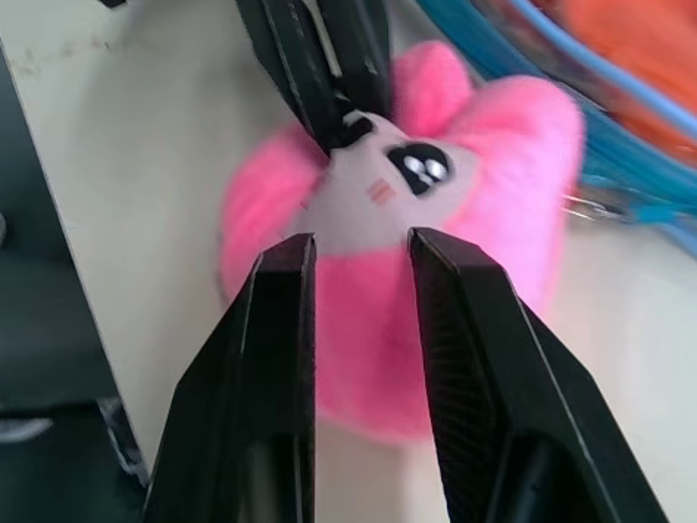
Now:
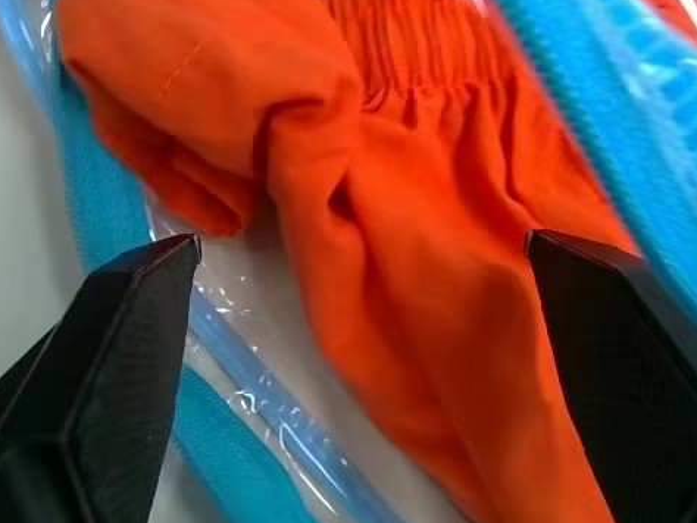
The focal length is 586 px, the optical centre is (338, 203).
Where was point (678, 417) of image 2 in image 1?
on the gripper
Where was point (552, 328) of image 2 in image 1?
on the gripper
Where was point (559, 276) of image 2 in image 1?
on the gripper
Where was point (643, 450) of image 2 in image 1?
on the gripper
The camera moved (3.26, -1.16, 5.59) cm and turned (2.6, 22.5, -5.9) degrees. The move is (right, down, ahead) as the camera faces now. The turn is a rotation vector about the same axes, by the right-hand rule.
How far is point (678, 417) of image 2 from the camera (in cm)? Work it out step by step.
Match in image 1: it moves with the camera, so can't triangulate
Estimated depth ≈ 6.1 cm
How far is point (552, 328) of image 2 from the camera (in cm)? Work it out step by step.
Match in image 1: it moves with the camera, so can't triangulate
Estimated depth ≈ 8.8 cm
